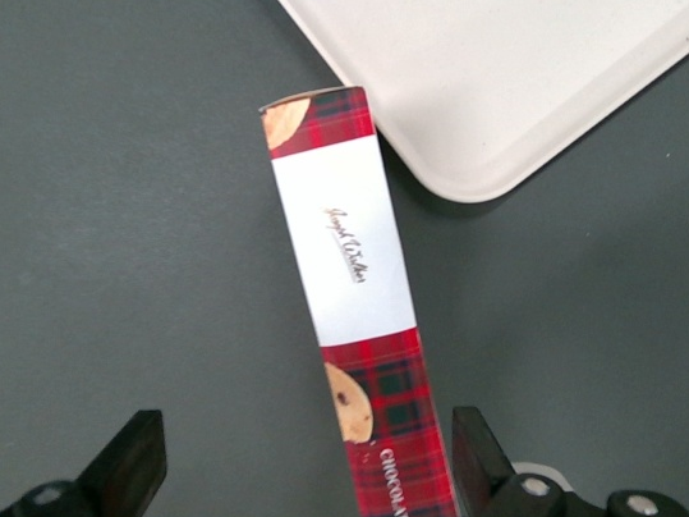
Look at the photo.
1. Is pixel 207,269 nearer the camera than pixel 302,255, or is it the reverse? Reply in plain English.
I'd say pixel 302,255.
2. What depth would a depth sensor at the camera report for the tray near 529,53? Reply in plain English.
24.6 centimeters.
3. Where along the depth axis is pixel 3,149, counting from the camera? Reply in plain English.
25.6 centimeters.
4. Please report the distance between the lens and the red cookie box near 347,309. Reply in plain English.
I'd estimate 18.4 centimeters.
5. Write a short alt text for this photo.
Tartan cookie box beside white tray
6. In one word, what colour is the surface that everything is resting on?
Grey
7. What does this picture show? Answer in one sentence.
A long red tartan and white box with cookies pictured on it lies next to a white tray on a dark grey surface, with two black gripper fingers at the bottom of the view.
